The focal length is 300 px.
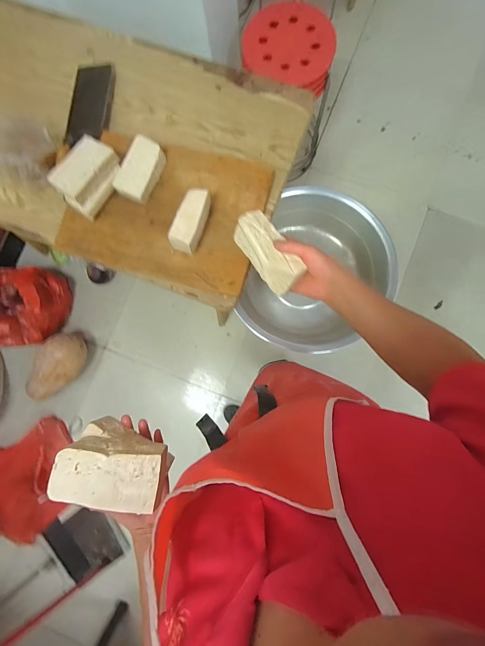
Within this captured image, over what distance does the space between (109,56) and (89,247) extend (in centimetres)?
52.2

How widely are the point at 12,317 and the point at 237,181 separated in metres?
1.168

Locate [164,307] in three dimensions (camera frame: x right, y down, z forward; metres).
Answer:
(-0.364, -0.073, 1.429)

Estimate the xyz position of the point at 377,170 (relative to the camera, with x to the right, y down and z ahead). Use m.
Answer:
(0.719, -0.811, 1.620)

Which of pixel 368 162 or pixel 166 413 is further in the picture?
pixel 368 162

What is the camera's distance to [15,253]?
55.67 inches

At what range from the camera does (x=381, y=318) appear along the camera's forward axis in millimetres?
428

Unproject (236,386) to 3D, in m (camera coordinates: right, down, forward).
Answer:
(-0.025, 0.293, 1.389)

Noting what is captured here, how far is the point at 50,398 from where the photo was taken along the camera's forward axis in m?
1.450

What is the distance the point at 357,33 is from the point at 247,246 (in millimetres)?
1820

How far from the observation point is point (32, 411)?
1400 mm

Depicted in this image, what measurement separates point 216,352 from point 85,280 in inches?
27.39

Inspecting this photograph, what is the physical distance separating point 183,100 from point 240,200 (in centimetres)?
32.0

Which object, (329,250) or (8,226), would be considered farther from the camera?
(329,250)

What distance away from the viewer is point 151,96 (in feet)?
2.562

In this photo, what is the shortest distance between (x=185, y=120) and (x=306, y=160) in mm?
839

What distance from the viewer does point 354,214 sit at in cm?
91.6

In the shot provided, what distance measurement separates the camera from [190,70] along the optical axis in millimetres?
787

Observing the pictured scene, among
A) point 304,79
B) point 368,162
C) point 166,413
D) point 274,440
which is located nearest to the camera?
point 274,440

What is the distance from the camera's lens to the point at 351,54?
62.09 inches

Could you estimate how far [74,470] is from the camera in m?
0.399

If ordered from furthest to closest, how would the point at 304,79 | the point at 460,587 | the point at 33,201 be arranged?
the point at 304,79 > the point at 33,201 > the point at 460,587
